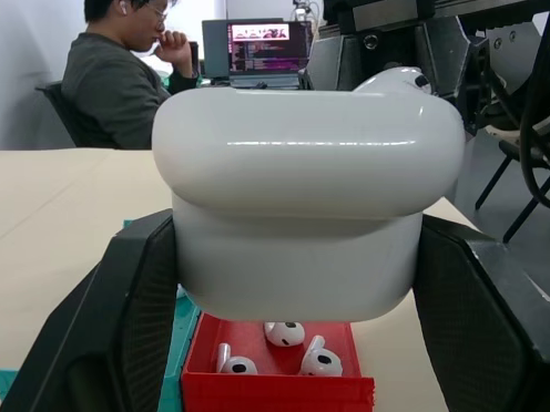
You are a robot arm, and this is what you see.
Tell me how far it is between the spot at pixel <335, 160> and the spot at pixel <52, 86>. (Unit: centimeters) about 108.1 cm
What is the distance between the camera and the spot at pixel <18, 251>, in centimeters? about 37.2 cm
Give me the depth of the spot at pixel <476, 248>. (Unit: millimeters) about 74 mm
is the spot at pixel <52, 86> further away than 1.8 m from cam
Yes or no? no
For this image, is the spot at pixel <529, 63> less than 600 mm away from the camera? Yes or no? yes
